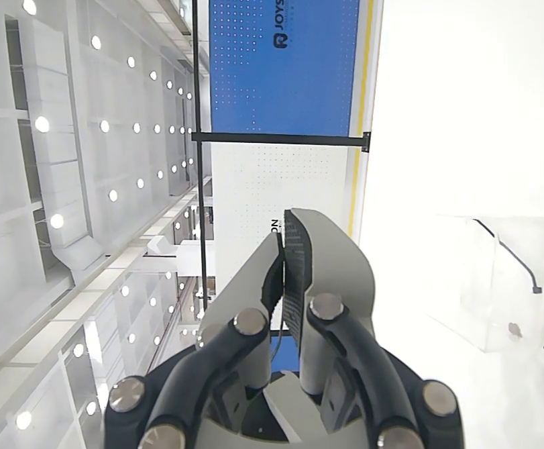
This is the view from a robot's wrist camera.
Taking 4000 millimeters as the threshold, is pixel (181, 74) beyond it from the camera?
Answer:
Yes.
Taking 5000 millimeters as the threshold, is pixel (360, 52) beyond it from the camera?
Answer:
No.
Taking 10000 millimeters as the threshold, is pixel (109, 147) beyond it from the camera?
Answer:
No.
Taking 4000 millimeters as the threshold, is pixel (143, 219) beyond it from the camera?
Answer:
Yes.
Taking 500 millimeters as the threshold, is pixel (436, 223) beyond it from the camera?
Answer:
No.
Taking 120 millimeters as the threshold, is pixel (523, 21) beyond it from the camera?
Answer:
Yes.
